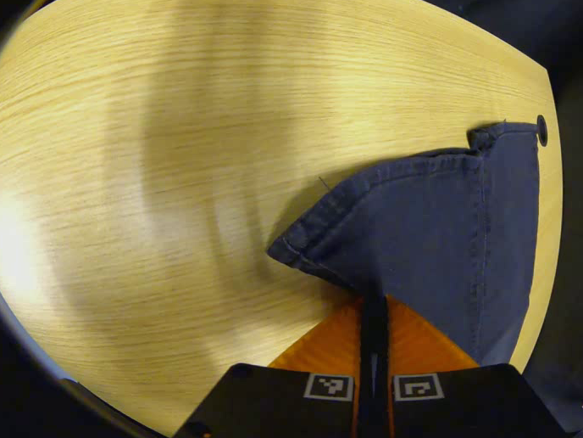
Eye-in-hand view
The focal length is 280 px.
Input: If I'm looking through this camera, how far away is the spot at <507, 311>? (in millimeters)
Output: The depth is 259 mm.
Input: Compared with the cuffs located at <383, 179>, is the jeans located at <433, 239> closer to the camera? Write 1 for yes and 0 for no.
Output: 0
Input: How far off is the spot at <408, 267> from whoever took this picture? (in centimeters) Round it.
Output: 17 cm, roughly.
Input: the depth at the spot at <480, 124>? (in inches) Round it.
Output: Its depth is about 7 in.
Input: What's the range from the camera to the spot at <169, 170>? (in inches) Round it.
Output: That's 4 in.
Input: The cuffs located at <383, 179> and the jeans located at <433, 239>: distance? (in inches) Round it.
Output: Straight line: 3 in.
